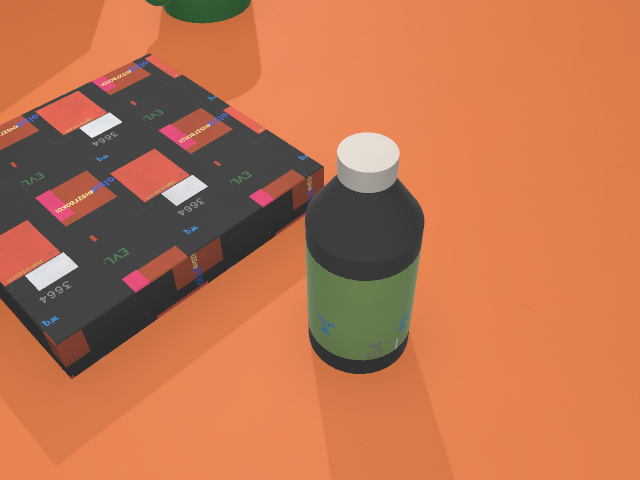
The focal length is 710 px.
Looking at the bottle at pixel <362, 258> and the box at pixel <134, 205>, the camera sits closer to the bottle.
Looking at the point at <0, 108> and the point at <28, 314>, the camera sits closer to the point at <28, 314>.
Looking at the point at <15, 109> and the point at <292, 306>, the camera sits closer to the point at <292, 306>.
